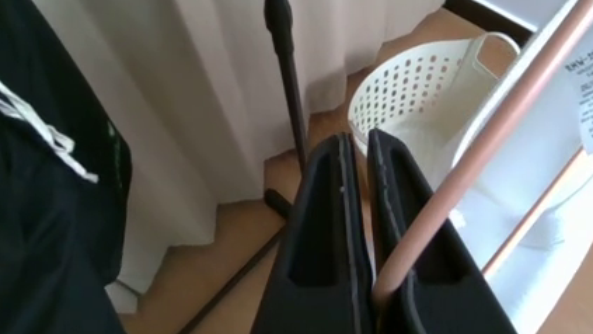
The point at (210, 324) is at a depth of 46.4 inches.
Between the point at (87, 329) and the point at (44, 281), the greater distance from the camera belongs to the point at (87, 329).
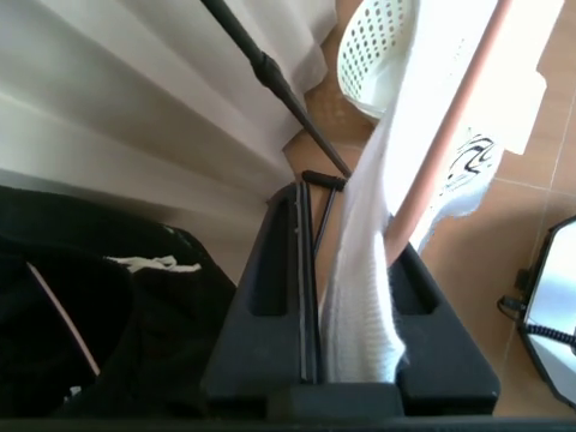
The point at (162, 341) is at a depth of 14.7 inches.
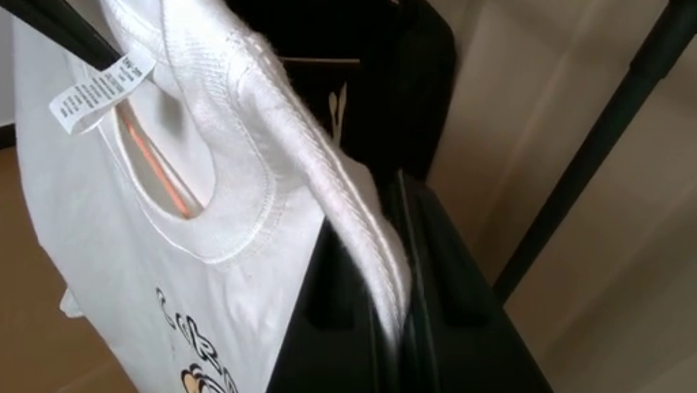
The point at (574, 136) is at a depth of 22.7 inches.
